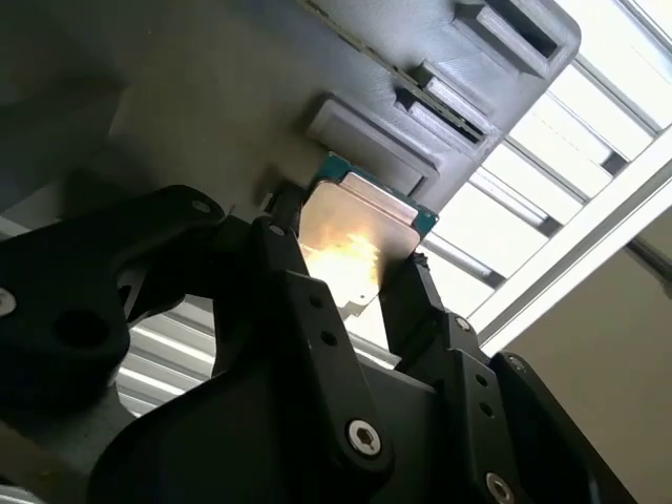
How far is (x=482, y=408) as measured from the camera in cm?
8.5

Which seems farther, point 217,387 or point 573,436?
point 573,436

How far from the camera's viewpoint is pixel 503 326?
9.72 inches

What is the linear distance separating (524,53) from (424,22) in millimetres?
39

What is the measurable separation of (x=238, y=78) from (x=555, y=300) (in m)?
0.203

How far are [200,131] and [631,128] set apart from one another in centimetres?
19.3

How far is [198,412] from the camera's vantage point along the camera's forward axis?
0.062m

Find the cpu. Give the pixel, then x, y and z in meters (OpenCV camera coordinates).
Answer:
(362,245), at (0.009, -0.002, 0.141)

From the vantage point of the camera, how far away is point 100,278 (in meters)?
0.071

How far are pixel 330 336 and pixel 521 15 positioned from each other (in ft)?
0.416

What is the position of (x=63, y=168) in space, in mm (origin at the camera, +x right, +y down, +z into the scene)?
(-99, -30, 151)

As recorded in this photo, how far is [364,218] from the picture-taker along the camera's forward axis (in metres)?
0.137

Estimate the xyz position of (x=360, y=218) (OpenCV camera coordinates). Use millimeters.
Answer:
(8, -11, 137)

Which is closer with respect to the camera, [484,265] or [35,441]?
[35,441]

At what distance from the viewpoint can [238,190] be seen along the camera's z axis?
192mm

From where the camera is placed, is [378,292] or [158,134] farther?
[158,134]

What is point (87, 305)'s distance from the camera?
0.065 meters

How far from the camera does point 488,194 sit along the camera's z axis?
203 millimetres
